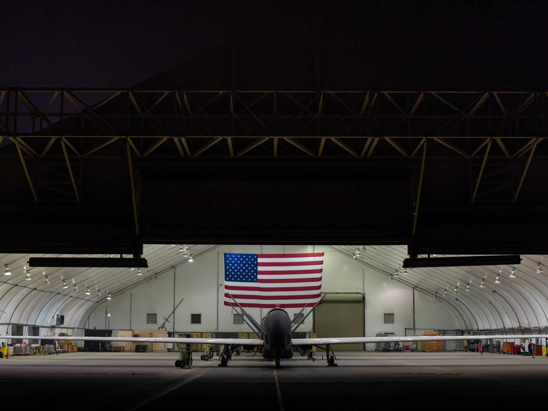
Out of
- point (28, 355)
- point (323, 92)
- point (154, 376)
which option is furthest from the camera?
point (28, 355)

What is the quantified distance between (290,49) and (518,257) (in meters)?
9.50

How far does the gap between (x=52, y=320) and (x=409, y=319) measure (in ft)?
130

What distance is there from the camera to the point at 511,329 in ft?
170

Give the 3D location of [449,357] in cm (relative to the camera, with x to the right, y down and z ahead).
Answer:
(1450, 1255, 4514)

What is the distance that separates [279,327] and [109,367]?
9701 millimetres

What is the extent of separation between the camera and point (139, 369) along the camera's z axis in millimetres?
27870

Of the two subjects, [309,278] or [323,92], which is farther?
[309,278]

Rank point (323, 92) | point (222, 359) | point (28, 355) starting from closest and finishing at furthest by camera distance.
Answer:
point (323, 92)
point (222, 359)
point (28, 355)

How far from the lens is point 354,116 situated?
15928mm

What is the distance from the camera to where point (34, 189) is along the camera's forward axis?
17.2 metres

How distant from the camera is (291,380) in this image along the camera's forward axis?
835 inches

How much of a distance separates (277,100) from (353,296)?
51.0 metres

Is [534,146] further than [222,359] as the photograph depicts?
No

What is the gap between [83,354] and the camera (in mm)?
54023

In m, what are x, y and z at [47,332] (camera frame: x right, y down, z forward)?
(-22.69, 12.74, 54.74)

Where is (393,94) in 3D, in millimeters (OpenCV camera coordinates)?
(3894, -3606, 17806)

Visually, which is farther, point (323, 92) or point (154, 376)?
point (154, 376)

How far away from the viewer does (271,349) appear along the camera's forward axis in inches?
1189

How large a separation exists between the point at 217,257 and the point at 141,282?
964cm

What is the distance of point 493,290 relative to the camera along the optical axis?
5071 centimetres

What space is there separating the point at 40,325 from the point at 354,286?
34389mm

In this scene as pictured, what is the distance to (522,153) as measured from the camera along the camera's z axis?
1659 centimetres
